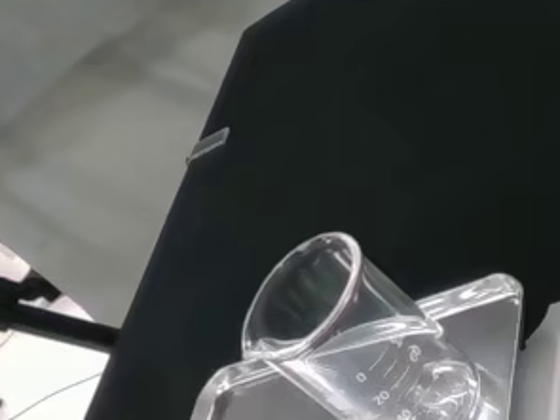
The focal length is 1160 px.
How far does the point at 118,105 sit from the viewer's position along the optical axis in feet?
4.34

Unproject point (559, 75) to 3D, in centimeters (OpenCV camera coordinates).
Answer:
(16.1, -7.8, 66.0)

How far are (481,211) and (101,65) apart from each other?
28.94 inches

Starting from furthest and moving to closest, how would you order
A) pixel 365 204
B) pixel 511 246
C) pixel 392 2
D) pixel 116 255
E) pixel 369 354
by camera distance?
1. pixel 116 255
2. pixel 392 2
3. pixel 365 204
4. pixel 511 246
5. pixel 369 354

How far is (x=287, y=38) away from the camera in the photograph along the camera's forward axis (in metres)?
0.98

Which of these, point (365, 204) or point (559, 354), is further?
point (365, 204)

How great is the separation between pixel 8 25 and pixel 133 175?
0.858 ft

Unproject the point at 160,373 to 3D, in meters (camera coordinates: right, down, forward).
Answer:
(-0.079, 0.108, 0.776)

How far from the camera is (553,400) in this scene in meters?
0.43

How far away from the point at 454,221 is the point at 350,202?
0.357ft

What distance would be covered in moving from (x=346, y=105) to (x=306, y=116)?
4.4cm

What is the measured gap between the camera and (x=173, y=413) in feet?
2.40

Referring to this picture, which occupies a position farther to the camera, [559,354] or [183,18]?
[183,18]

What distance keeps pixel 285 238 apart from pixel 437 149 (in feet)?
0.42

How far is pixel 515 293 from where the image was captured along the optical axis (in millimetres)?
450

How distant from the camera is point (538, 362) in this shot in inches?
17.37

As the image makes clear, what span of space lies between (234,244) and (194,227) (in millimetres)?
72

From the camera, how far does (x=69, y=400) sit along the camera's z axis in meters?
2.34

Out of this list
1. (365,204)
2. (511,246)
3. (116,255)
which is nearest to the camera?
(511,246)

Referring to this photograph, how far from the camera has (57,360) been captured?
245.4 cm

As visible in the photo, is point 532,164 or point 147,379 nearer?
point 532,164

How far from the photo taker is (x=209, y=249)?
838 millimetres

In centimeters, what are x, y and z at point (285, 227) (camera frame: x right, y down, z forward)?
(0.4, 1.2, 77.8)
